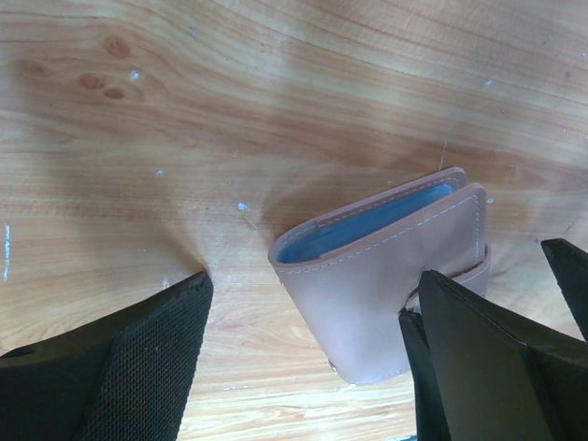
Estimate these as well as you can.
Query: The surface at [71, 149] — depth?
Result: About 107 millimetres from the camera.
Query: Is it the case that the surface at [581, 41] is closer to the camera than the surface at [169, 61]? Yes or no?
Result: No.
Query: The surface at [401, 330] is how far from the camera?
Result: Looks like 168 millimetres.
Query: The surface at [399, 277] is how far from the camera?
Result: 152 millimetres from the camera.
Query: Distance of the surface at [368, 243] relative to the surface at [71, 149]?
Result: It comes to 93 millimetres.
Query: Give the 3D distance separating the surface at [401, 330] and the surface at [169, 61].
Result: roughly 133 millimetres
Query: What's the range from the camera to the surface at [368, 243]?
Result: 138 millimetres or so.
